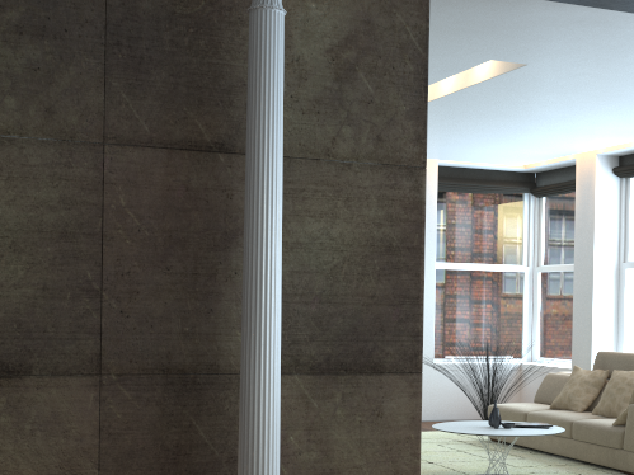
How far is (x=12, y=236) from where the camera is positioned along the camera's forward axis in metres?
4.88

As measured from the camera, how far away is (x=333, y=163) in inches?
211

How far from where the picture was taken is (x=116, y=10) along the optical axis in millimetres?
5073

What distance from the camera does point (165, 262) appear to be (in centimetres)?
508

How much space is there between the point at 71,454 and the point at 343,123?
1.95 meters

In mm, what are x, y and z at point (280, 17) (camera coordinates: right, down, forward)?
(-154, -953, 5021)

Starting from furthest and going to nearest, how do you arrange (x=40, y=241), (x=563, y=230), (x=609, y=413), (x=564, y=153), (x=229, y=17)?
1. (x=563, y=230)
2. (x=564, y=153)
3. (x=609, y=413)
4. (x=229, y=17)
5. (x=40, y=241)

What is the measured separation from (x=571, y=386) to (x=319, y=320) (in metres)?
5.55

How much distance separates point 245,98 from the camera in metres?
5.24

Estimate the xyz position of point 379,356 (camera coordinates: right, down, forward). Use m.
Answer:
(0.30, 0.57, 5.40)

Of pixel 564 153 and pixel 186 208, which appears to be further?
pixel 564 153

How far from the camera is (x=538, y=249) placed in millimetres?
13717

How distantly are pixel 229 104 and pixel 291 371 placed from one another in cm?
125

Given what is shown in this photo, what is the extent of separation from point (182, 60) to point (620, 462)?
5.35 metres

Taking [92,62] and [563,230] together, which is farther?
[563,230]

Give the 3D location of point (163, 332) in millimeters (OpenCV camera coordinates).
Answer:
(-679, 423, 5062)

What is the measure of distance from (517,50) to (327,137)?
2.43 metres

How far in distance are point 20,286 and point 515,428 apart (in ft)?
15.3

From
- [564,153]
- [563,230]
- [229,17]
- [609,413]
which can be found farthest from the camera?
[563,230]

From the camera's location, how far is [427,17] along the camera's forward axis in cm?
556

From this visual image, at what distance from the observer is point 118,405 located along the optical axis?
4.98 metres

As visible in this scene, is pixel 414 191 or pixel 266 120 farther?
pixel 414 191

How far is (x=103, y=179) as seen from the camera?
16.5 feet
